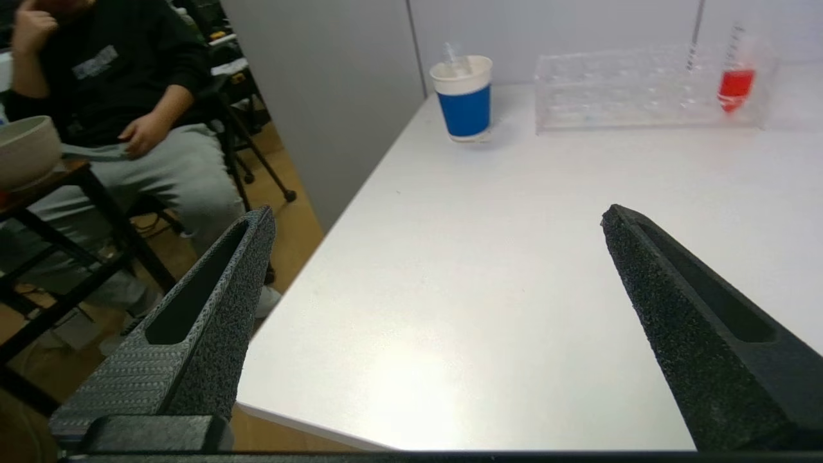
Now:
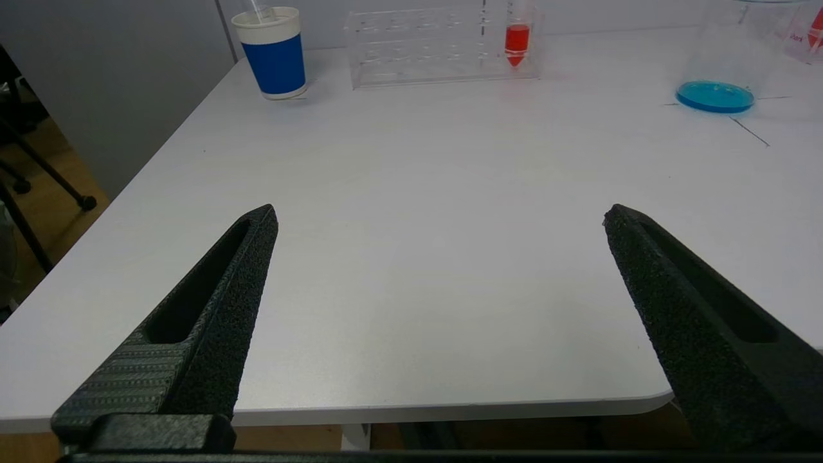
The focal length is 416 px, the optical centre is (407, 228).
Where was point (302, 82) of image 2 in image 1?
[486, 125]
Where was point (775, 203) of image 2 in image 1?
out of view
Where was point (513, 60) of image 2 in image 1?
[728, 107]
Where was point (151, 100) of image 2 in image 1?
[352, 126]
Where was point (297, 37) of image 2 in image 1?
[487, 87]
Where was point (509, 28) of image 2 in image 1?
[727, 73]
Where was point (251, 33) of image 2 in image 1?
[446, 85]
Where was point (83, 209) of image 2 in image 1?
[287, 201]
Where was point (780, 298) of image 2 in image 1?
out of view
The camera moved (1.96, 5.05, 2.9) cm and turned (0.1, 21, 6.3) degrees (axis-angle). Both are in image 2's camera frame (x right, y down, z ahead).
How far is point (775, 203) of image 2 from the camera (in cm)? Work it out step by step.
Match in image 1: out of view, so can't triangulate
Estimated depth: about 31.2 cm
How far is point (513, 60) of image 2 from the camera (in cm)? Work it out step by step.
Match in image 1: (728, 107)
Lens distortion: small
Without the rotation = (728, 107) rotated by (-0.1, -21, -6.3) degrees = (520, 107)
Shift in y = 107 - 60 = 47 px
Pixels from centre = 107 - 228 = -121 px
Depth = (focal length * move down - pixels from centre * move ahead) / shift = (416 * 5.05 - (-121) * 2.9) / 47 = (2100.8 - (-350.9)) / 47 = 2451.7 / 47 = 52.2 cm
